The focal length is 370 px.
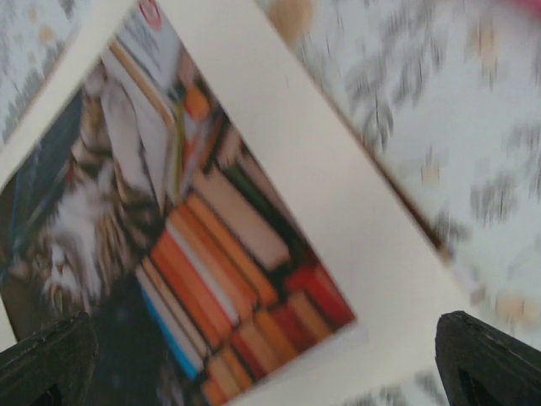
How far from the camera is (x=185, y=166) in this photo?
0.236m

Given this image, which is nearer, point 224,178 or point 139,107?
point 224,178

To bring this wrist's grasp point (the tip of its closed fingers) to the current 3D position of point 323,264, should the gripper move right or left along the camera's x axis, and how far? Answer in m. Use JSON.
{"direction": "right", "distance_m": 0.030}

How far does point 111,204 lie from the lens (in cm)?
26.9

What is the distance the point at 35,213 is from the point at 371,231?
0.288 m

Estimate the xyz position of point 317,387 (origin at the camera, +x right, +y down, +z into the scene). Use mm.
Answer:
(26, 102, 203)

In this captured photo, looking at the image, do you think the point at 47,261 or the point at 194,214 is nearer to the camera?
the point at 194,214

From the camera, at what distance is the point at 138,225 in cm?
25.8

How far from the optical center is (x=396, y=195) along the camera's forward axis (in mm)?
182

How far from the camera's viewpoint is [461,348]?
0.084 meters

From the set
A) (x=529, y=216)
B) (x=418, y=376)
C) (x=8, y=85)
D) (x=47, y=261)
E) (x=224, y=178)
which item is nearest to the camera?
(x=529, y=216)

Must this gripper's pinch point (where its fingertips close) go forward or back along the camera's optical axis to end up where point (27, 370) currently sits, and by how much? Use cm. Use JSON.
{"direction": "back", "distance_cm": 2.7}

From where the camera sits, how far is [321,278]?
0.199 metres

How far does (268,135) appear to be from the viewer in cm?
20.7

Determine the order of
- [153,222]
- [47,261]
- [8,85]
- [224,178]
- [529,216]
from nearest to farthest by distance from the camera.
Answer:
[529,216], [224,178], [153,222], [47,261], [8,85]

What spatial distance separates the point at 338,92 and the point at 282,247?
89mm

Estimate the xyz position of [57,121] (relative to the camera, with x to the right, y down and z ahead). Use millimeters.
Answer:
(-174, -67, 292)

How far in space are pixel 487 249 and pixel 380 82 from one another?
0.093 metres

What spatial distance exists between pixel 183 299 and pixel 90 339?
152 mm

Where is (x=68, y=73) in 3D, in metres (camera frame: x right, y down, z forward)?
(-0.160, -0.103, 0.282)

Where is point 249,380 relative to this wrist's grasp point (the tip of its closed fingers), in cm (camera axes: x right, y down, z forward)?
(-1.1, 7.3, 12.6)

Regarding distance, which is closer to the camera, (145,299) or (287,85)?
(287,85)

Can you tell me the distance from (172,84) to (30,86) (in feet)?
0.569

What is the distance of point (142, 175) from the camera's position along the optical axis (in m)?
0.253

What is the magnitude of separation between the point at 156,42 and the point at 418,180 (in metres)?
0.186

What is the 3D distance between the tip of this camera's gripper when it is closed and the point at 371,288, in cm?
10.6

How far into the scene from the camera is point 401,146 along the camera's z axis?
7.14 inches
